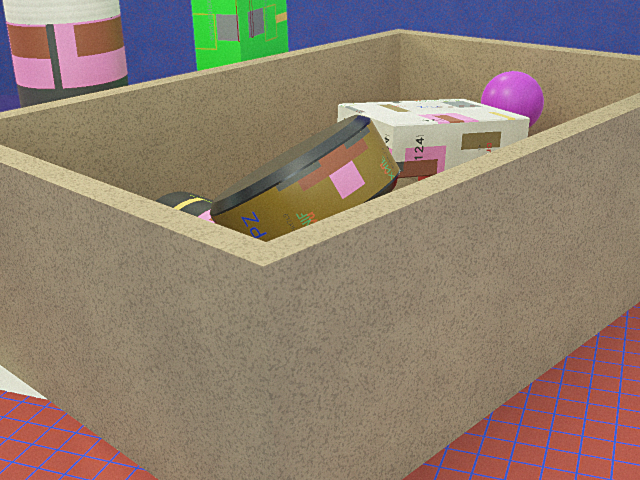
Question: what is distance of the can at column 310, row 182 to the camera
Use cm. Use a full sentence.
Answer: The can at column 310, row 182 lies at roughly 35.0 centimetres from the camera.

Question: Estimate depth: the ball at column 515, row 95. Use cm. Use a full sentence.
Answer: The estimated depth of the ball at column 515, row 95 from the camera is 54.0 centimetres.

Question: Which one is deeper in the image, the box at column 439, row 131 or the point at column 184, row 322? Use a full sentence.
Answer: For the point at column 184, row 322 versus the box at column 439, row 131, the deeper object is the box at column 439, row 131.

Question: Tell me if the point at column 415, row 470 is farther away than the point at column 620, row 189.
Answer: no

